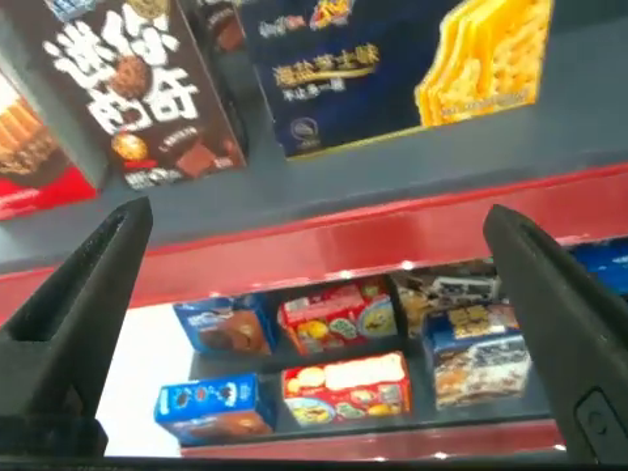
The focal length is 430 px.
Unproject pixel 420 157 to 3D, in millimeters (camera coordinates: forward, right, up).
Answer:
(271, 66, 48)

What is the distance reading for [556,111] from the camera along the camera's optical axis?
27.3 cm

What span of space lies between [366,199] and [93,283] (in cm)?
19.2

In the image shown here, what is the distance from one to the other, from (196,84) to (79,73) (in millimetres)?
70

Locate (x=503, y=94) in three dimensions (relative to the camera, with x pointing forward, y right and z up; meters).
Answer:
(0.275, 0.118, 0.088)

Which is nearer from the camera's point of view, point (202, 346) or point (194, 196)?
point (194, 196)

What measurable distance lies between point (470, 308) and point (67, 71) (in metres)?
0.444

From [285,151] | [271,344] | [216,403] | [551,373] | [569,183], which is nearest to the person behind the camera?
[551,373]

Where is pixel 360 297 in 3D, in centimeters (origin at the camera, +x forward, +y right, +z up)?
(61.8, 6.6, -8.9)

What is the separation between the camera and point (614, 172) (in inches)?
9.42

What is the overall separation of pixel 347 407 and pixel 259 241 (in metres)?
0.376

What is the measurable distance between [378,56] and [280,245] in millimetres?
123

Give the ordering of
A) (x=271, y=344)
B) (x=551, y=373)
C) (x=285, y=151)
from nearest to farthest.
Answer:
(x=551, y=373) < (x=285, y=151) < (x=271, y=344)

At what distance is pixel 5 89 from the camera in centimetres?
25.4

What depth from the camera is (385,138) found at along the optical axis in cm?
29.0

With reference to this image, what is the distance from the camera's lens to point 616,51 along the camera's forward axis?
30.1 cm

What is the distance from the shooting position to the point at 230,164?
0.301 m

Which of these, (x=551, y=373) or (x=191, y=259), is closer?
(x=551, y=373)

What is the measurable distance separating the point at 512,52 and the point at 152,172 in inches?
9.57

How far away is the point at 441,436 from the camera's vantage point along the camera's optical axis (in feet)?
1.901

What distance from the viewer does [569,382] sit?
91mm

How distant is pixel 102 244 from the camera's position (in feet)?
0.326
